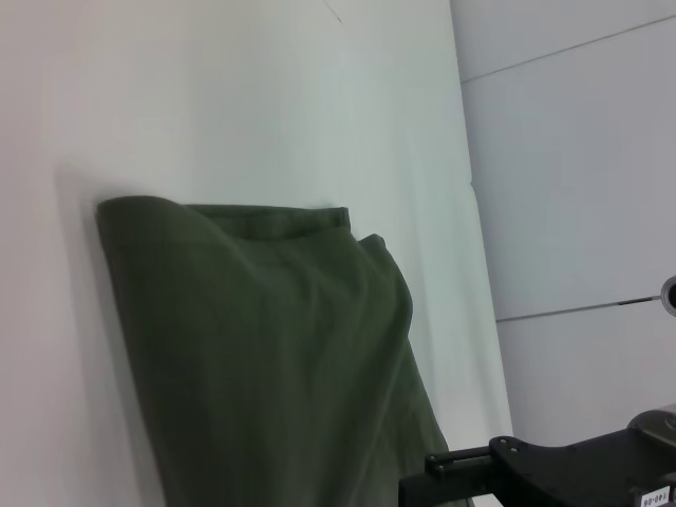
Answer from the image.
1. From where this photo was taken, how far away is the pale wall at (570, 160) in centimeters? Leave out the unit.
91.1
2. Distance to the surface at (130, 24) exceeds distance to the surface at (49, 233) by how much in centimeters? Leave out the unit.
6.5
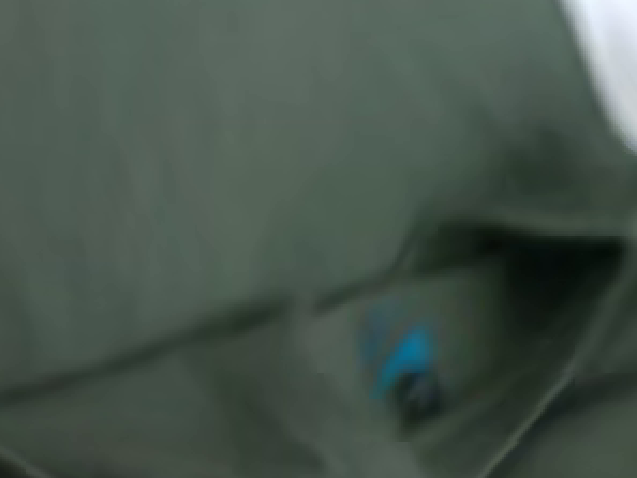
3. From where this photo was taken, how far away is the surface at (3, 305) in centimeters? Leave out the unit.
32.5
4. Distance to the surface at (455, 22) exceeds distance to the surface at (13, 114) by how much in centimeters? Leave out the unit.
18.9
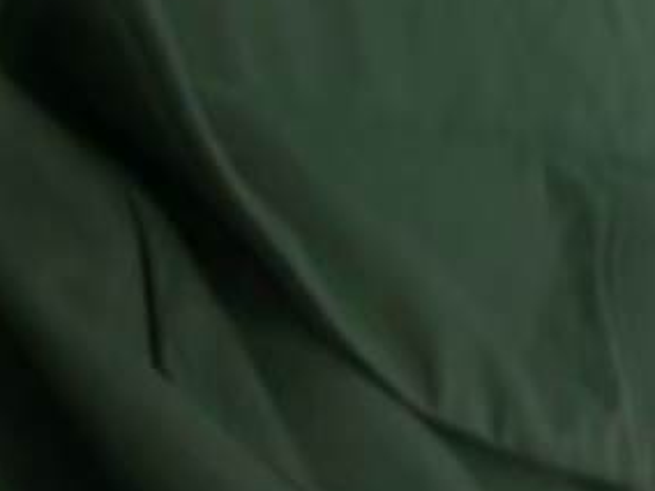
5. From where this photo was taken, how far away is the surface at (1, 266) in centimeters? Leave out the unit.
21.0
6. Distance to the surface at (448, 81) exceeds distance to the surface at (74, 123) by how much in centimeters? Leave out the unit.
8.4
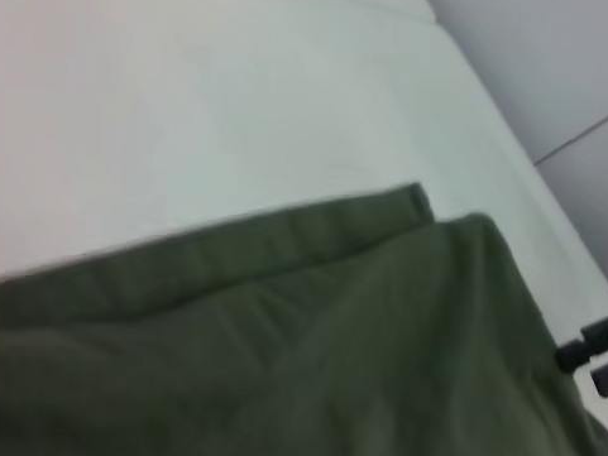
7. From where this photo was taken, how far away is the surface at (322, 250) in centimeters? Leave out the unit.
44.9
8. Distance to the grey wall at (580, 12) exceeds distance to the surface at (411, 187) by how much in centimeters? Leave out the unit.
27.8
